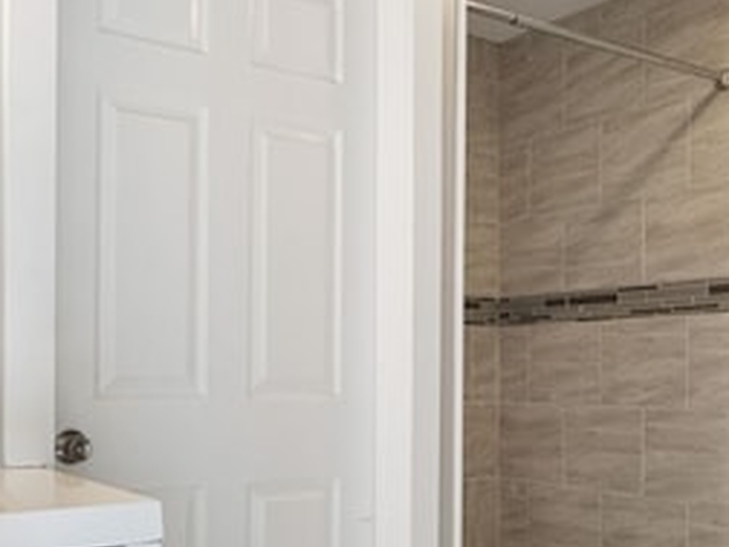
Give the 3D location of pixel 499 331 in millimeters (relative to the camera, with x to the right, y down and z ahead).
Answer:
(523, 255, 3709)

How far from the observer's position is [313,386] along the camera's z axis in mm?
1962

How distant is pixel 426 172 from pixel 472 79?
5.78 feet

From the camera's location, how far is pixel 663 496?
3116mm

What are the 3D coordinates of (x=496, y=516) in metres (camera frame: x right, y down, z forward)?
(0.52, 1.01, 3.60)

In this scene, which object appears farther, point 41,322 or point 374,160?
point 374,160

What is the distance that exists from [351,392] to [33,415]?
2.73 feet

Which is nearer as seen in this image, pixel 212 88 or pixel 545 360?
pixel 212 88

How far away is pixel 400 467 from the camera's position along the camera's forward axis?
200 cm

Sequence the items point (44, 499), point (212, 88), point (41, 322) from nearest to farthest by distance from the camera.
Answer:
1. point (44, 499)
2. point (41, 322)
3. point (212, 88)

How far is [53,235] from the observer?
148 centimetres

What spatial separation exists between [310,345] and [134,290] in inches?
18.0

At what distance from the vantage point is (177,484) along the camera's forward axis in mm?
1706

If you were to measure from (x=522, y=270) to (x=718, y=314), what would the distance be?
788 millimetres

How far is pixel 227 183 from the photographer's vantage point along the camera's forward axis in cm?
185

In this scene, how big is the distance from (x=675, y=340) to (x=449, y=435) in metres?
1.33

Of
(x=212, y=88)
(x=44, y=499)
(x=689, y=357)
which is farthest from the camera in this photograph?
(x=689, y=357)

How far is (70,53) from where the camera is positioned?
1648mm

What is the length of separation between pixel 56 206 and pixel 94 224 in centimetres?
11

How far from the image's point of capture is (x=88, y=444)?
1568mm

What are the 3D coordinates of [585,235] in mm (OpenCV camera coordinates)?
(774, -117, 3419)

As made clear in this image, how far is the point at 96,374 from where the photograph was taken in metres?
1.62

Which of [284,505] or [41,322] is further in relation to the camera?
[284,505]
